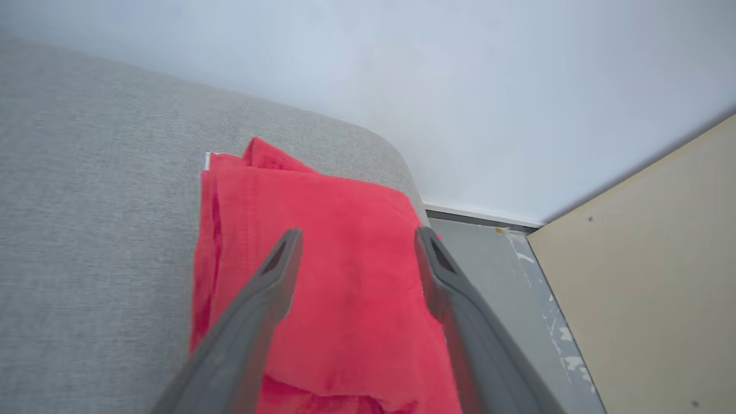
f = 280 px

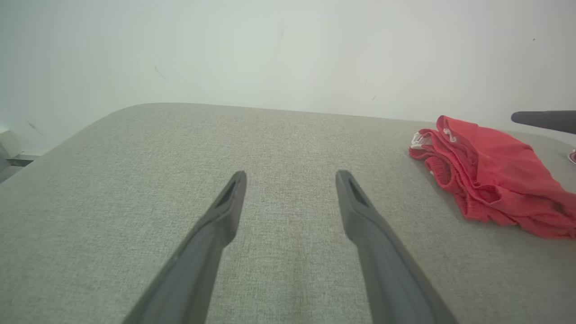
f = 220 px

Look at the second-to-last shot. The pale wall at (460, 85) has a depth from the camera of 19.0 inches.
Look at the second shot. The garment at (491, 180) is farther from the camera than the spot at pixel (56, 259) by 1.7 inches.
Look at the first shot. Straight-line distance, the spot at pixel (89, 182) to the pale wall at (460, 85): 20.0 inches.
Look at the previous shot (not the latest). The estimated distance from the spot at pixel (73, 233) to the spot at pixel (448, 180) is 26.1 inches.
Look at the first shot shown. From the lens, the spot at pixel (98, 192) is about 7.1 inches away.
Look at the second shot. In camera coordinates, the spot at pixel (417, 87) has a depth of 23.5 inches.
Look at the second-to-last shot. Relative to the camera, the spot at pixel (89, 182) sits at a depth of 7.2 inches.
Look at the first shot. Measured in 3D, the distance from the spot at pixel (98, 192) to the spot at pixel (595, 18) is 25.7 inches.
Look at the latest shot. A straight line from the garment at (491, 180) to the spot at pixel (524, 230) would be 3.0 inches long.
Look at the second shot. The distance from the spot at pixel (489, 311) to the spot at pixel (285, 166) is 9.1 inches.
